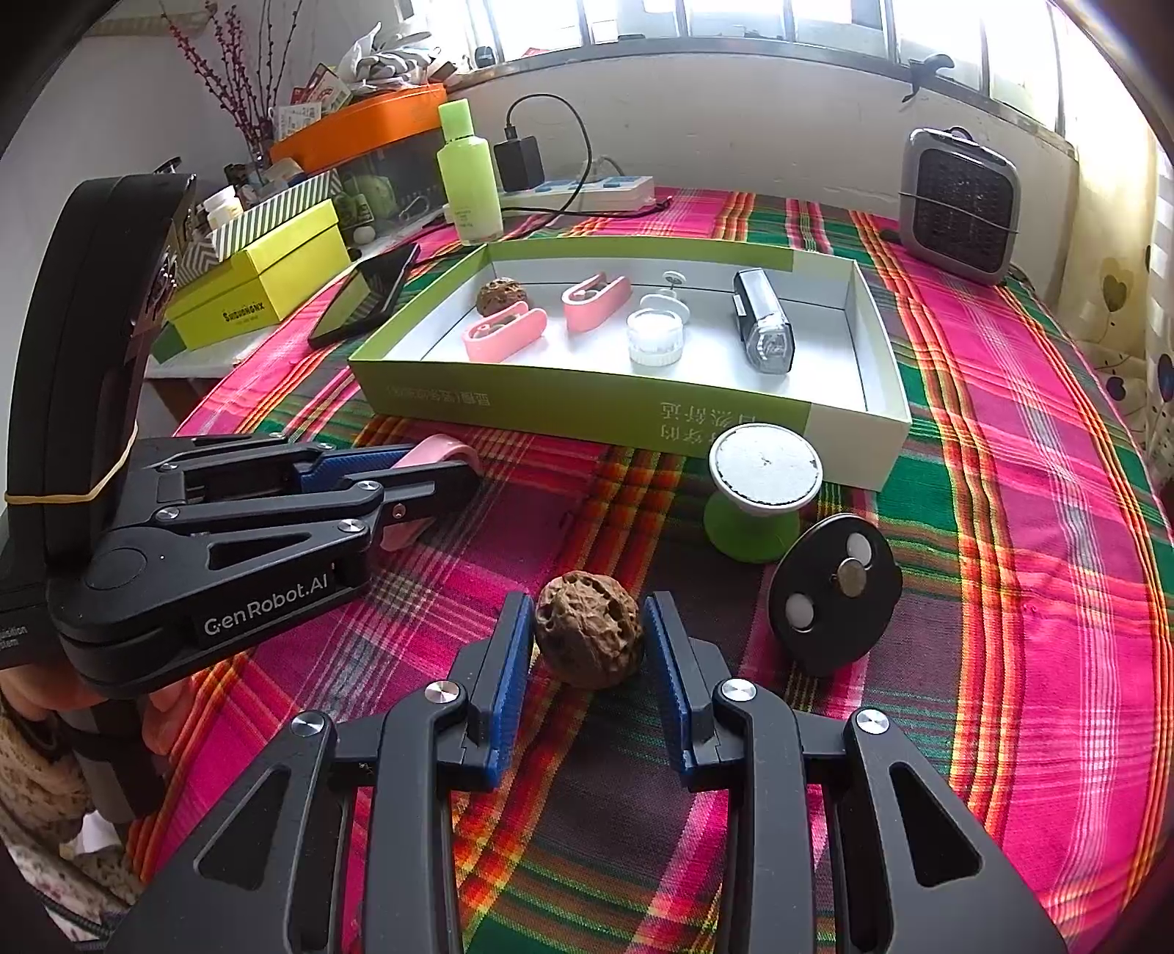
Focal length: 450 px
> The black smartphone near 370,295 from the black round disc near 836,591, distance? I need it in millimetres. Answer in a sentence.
The 3D distance between the black smartphone near 370,295 and the black round disc near 836,591 comes to 381 mm.
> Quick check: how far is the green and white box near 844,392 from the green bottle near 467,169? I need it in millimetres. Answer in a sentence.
The vector from the green and white box near 844,392 to the green bottle near 467,169 has a length of 370 mm.
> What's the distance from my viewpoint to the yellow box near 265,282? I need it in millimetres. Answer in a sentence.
Measured from the camera, the yellow box near 265,282 is 346 mm away.
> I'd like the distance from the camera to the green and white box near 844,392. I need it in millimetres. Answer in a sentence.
Relative to the camera, the green and white box near 844,392 sits at a depth of 179 mm.
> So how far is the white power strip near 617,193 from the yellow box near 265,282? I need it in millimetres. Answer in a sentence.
The real-world distance between the white power strip near 617,193 and the yellow box near 265,282 is approximately 377 mm.
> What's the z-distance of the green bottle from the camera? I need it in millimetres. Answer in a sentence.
By my estimate, the green bottle is 329 mm from the camera.
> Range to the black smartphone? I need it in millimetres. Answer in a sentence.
The depth of the black smartphone is 324 mm.
